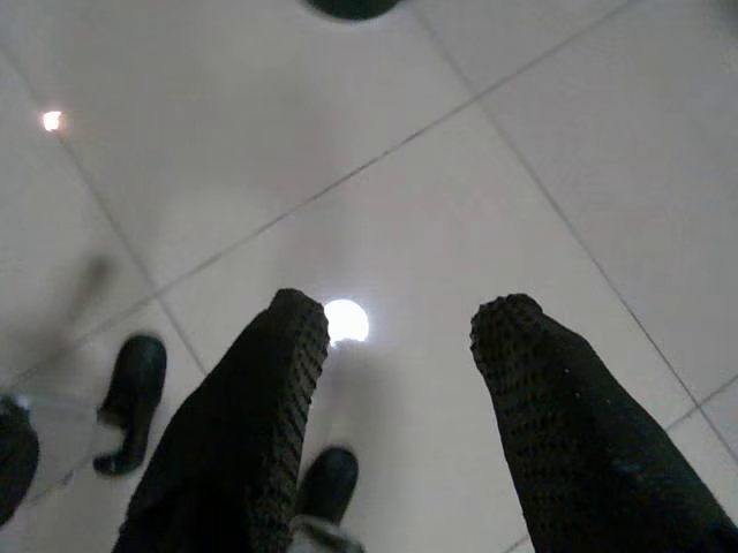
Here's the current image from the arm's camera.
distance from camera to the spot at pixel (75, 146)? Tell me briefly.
About 659 millimeters.
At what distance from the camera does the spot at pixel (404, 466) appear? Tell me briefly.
Looks like 603 millimeters.
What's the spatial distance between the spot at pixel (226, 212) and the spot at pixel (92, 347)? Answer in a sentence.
The distance is about 249 millimeters.
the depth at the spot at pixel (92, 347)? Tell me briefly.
About 620 millimeters from the camera.
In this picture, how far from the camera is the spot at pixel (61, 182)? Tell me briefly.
648 millimeters, roughly.
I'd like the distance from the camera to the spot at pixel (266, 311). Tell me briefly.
Estimated at 87 millimeters.
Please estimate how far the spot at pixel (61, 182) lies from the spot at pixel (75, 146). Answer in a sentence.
I get 55 millimeters.
